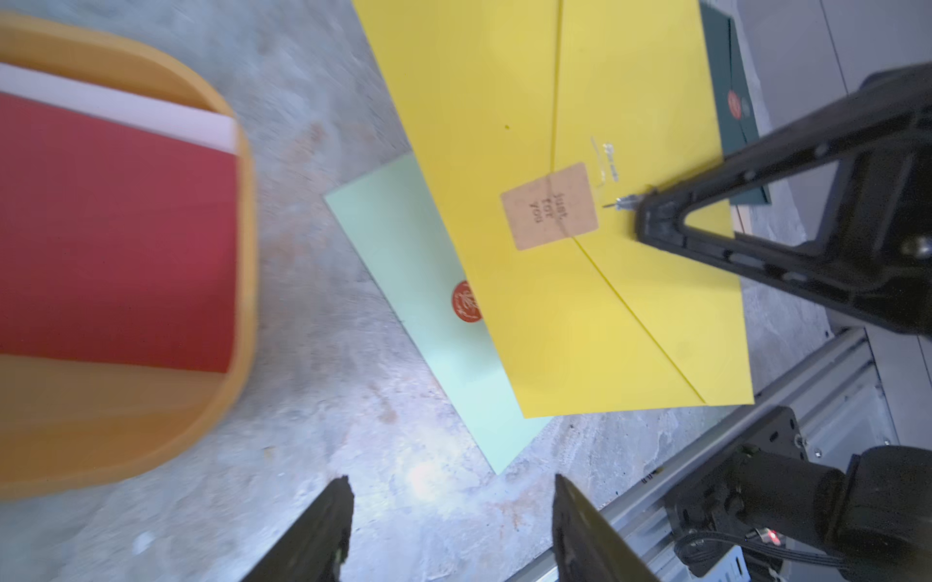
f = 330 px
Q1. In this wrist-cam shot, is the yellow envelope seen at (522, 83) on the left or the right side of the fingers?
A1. right

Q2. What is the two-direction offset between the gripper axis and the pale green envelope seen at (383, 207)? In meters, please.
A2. 0.049 left and 0.042 up

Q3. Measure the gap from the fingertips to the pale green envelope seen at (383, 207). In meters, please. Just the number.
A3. 0.177

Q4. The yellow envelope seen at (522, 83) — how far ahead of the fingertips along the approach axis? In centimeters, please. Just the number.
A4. 8.5

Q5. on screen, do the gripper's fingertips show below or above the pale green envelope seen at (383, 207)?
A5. below

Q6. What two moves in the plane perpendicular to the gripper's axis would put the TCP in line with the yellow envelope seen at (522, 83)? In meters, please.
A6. 0.026 right and 0.102 up

